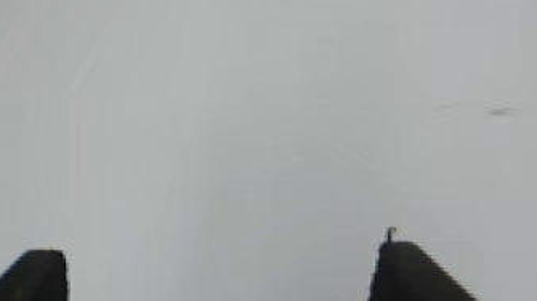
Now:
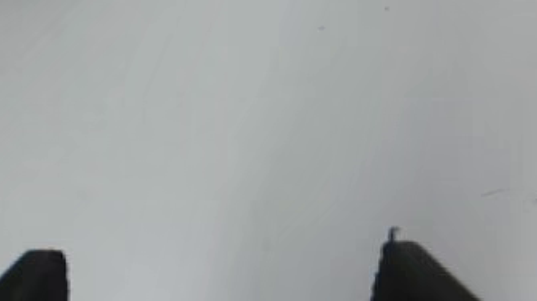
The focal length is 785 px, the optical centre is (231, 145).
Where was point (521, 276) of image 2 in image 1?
[483, 184]
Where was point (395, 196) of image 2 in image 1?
[346, 113]
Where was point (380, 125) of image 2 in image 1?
[326, 49]
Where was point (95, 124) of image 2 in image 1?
[24, 50]
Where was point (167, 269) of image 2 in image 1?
[107, 190]
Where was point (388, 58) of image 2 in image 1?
out of view
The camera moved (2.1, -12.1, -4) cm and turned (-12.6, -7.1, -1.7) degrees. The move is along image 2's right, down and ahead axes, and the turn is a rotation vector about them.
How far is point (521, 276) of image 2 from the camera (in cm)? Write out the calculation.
In image 1: (483, 184)
Lens distortion: small
Corrected for the turn = (483, 184) rotated by (12.6, 7.1, 1.7) degrees = (601, 17)
Parallax in y = 17 - 276 = -259 px
Pixels from centre = 17 - 145 = -128 px
Depth = (focal length × move down - pixels from centre × move ahead) / parallax = (785 × (-12.1) - (-128) × (-4)) / (-259) = (-9498.5 - 512) / (-259) = -10010.5 / (-259) = 38.7 cm
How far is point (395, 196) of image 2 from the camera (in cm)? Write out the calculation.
In image 1: (346, 113)
Lens distortion: small
Corrected for the turn = (346, 113) rotated by (12.6, 7.1, 1.7) degrees = (458, -63)
Parallax in y = -63 - 196 = -259 px
Pixels from centre = -63 - 145 = -208 px
Depth = (focal length × move down - pixels from centre × move ahead) / parallax = (785 × (-12.1) - (-208) × (-4)) / (-259) = (-9498.5 - 832) / (-259) = -10330.5 / (-259) = 39.9 cm
